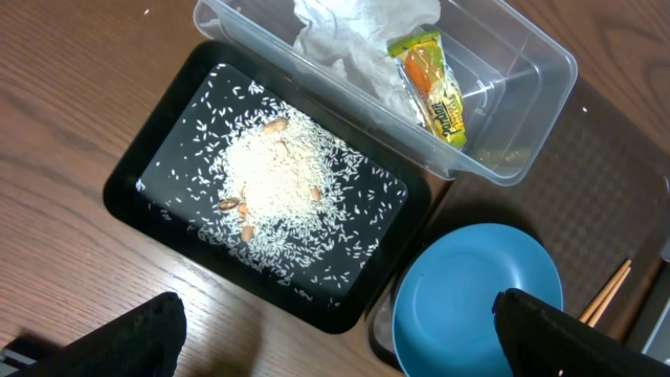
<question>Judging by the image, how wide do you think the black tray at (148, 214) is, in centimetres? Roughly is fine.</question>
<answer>30 cm</answer>
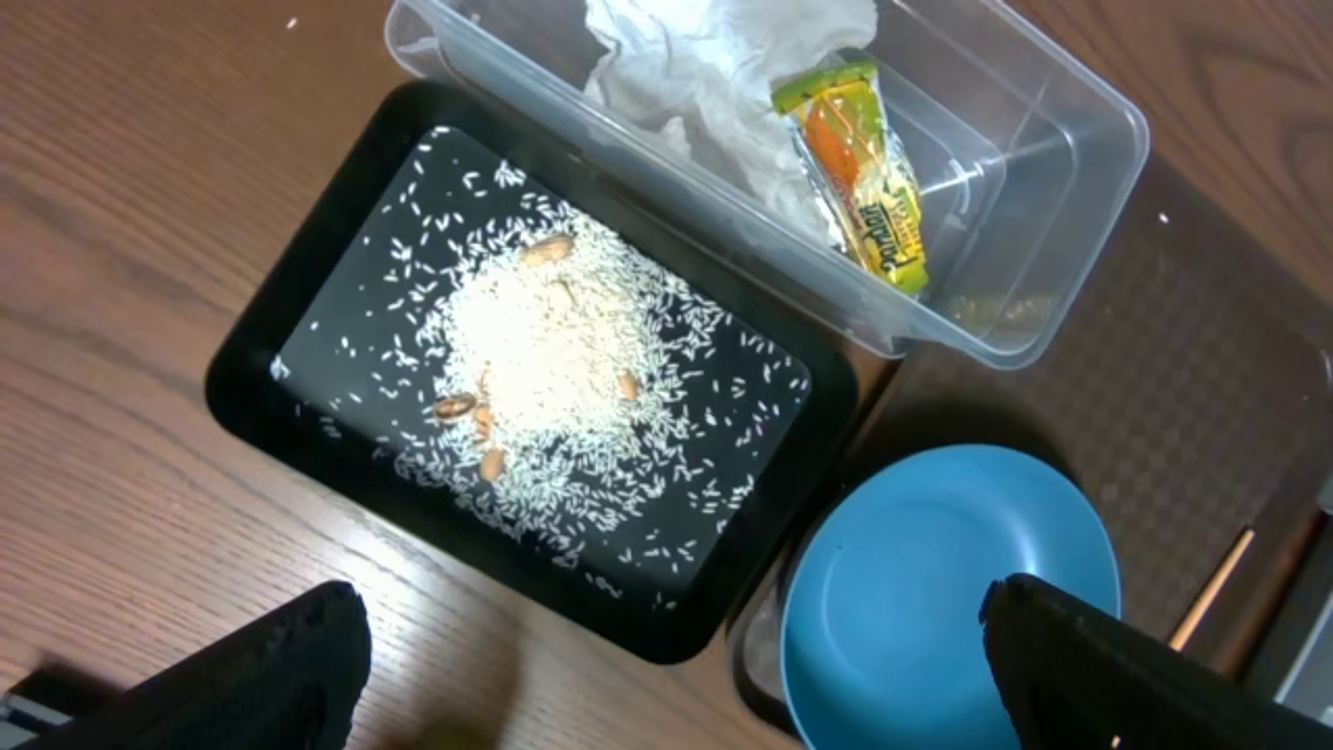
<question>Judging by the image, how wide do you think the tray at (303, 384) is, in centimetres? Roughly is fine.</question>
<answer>21 cm</answer>
